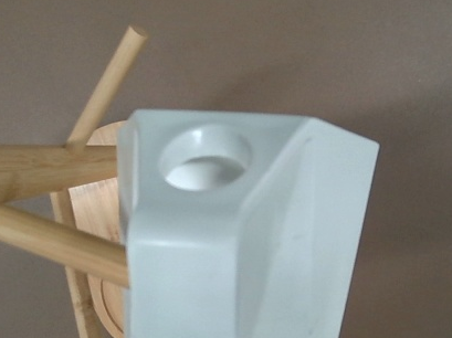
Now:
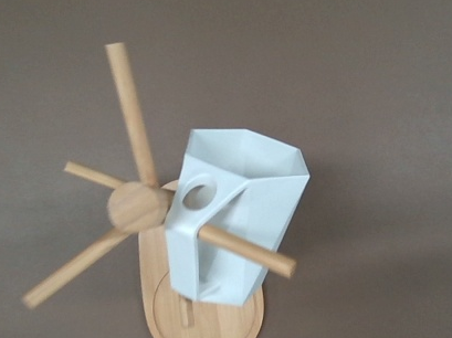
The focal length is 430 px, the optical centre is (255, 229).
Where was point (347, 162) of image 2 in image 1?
[323, 66]
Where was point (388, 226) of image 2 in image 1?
[391, 145]
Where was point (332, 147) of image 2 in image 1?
[299, 47]
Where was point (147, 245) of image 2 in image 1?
[77, 222]
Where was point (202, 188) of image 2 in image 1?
moved
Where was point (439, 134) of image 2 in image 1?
[447, 2]
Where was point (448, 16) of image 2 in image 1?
out of view
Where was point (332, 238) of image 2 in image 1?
hidden
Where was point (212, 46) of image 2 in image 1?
out of view
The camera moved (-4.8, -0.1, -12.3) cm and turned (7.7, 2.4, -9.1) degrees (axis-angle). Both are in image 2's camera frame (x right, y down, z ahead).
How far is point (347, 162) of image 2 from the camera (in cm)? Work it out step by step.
Same point in image 1: (323, 66)
Lens distortion: small
Without the rotation = (323, 66) rotated by (-7.7, -2.4, 9.1) degrees = (322, 140)
Shift in x = 322 - 347 = -25 px
Pixels from centre = 322 - 255 = 67 px
Depth = (focal length * move right - pixels from centre * move ahead) / shift = (430 * (-4.8) - 67 * (-12.3)) / (-25) = (-2064 - (-824.1)) / (-25) = -1239.9 / (-25) = 49.6 cm
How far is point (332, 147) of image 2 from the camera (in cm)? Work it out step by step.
Same point in image 1: (299, 47)
Lens distortion: small
Without the rotation = (299, 47) rotated by (-7.7, -2.4, 9.1) degrees = (302, 120)
Shift in x = 302 - 332 = -30 px
Pixels from centre = 302 - 255 = 47 px
Depth = (focal length * move right - pixels from centre * move ahead) / shift = (430 * (-4.8) - 47 * (-12.3)) / (-30) = (-2064 - (-578.1)) / (-30) = -1485.9 / (-30) = 49.5 cm
